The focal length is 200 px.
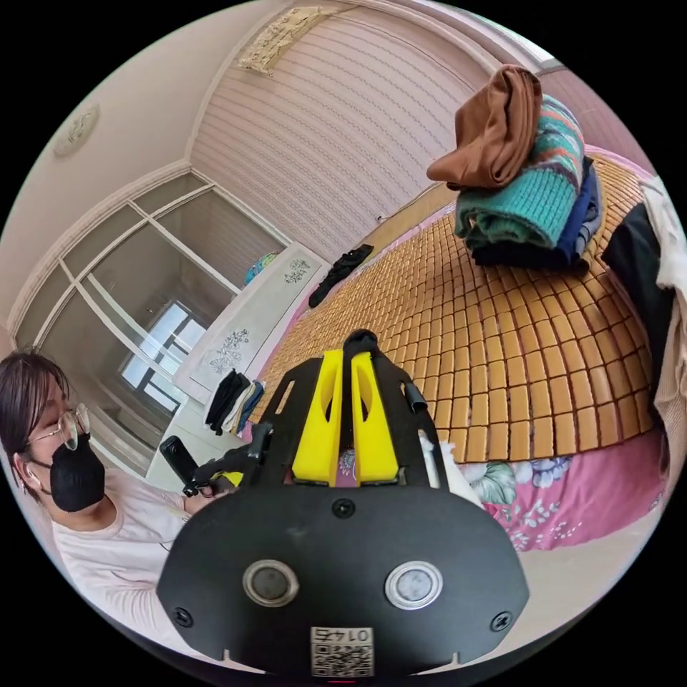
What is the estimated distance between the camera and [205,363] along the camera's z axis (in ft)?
4.181

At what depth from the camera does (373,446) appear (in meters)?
0.065

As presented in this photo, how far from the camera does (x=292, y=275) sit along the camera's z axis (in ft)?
6.176

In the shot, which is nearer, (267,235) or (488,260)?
(488,260)

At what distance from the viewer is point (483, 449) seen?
184mm

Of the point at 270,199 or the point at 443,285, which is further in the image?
the point at 270,199

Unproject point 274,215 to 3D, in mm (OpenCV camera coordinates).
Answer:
(-791, -1496, 1853)

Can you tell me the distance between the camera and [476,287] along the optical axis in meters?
0.338

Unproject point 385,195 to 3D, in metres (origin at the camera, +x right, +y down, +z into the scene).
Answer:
(0.366, -1.428, 1.507)

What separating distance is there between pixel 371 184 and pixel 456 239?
1.529 m

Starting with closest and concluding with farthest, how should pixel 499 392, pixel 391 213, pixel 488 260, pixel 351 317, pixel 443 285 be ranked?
pixel 499 392 < pixel 488 260 < pixel 443 285 < pixel 351 317 < pixel 391 213

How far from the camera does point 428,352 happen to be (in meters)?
0.348

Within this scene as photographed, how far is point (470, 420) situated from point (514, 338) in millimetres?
135

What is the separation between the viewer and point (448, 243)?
524 mm

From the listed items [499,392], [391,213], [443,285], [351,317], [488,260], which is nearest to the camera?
[499,392]

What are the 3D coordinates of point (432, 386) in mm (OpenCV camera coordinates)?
(139, 56, 300)

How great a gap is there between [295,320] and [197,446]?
1.302 meters

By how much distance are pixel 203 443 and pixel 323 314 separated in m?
1.348

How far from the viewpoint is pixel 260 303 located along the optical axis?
163.5 cm

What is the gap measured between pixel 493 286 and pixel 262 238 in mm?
2418

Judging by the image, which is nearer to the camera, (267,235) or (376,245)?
(376,245)

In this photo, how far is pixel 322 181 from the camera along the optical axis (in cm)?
151.2

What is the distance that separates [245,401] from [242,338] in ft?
2.234
